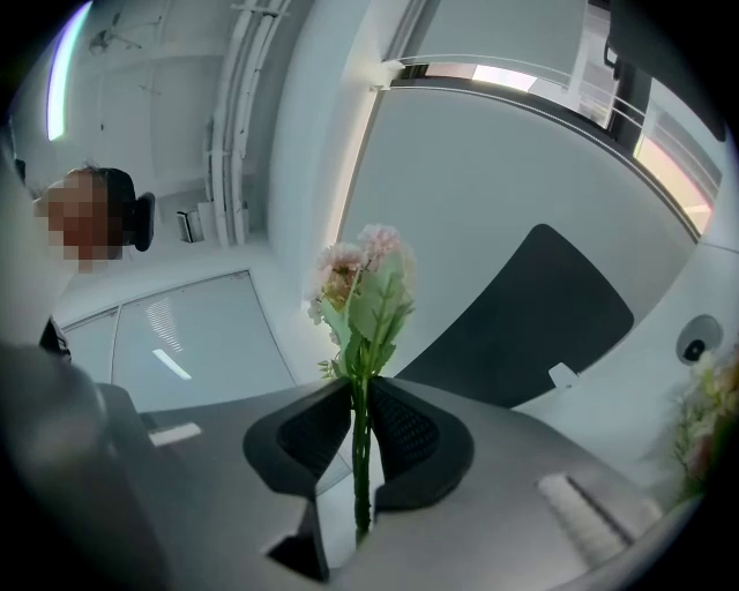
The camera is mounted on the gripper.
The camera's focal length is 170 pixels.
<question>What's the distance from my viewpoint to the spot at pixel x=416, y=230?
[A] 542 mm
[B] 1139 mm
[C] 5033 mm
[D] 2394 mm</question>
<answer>[A]</answer>
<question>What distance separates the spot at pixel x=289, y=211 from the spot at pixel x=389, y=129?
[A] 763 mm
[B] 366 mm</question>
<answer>[A]</answer>
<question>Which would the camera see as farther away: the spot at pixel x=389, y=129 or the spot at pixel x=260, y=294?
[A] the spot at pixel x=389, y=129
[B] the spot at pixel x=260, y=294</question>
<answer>[B]</answer>
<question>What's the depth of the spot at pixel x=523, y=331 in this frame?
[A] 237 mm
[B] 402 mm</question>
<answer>[A]</answer>
